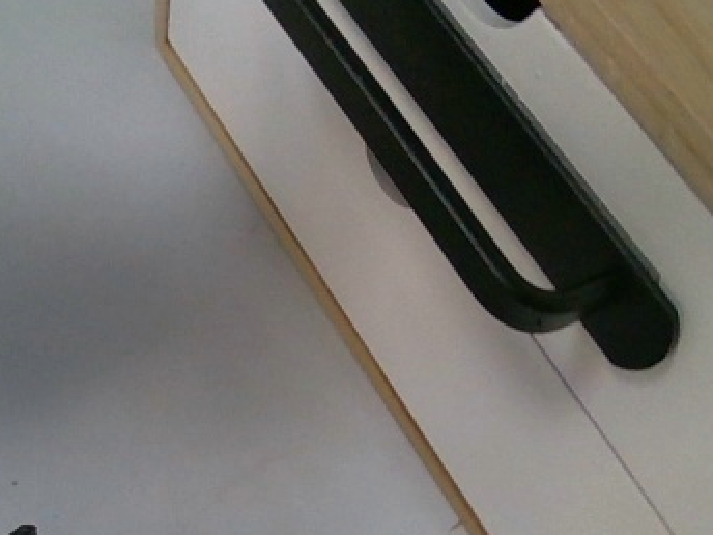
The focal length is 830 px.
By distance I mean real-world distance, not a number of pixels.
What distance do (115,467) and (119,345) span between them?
0.056 m

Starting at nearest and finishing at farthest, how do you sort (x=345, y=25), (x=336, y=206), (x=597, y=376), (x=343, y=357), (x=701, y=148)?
(x=701, y=148) → (x=597, y=376) → (x=345, y=25) → (x=336, y=206) → (x=343, y=357)

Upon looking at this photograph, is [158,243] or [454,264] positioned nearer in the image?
[454,264]

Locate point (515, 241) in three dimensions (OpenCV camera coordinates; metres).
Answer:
(0.046, -0.007, 0.245)

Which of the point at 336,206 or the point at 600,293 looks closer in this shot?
the point at 600,293

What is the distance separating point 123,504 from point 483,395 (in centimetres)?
14.8

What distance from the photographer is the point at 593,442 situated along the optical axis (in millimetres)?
253

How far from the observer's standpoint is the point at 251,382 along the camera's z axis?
0.358m

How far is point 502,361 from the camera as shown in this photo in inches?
10.96

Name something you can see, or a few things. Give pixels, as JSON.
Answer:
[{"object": "handle", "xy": [446, 169]}]

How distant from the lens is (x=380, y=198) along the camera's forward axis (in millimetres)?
311

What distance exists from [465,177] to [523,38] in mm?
45

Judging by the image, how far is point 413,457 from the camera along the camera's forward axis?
1.173 ft

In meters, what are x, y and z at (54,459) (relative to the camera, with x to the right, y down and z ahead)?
(-0.121, 0.077, 0.318)

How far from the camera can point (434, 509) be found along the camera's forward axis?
1.139 feet

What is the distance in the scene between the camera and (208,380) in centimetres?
35.3

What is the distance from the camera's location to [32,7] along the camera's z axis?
44.1cm

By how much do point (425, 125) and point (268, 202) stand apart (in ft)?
0.494
